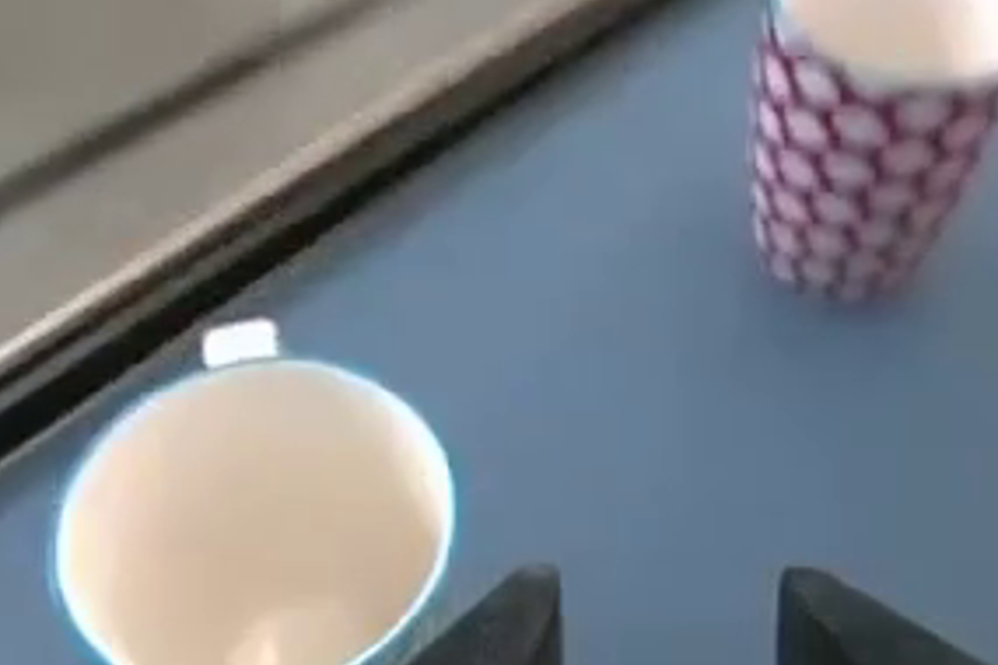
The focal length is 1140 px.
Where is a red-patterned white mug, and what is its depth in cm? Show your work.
Position in the image: (898, 33)
Edge pixels: (754, 80), (988, 138)
Apparent size = √((988 − 754)² + (138 − 80)²) = 241 px
True size ≈ 7.4 cm
Distance from the camera = focal length × true size / apparent size = 1140 × 7.4 / 241 = 35.0 cm
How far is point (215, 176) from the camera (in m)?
1.559
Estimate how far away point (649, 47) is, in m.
0.482
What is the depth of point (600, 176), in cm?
43.4
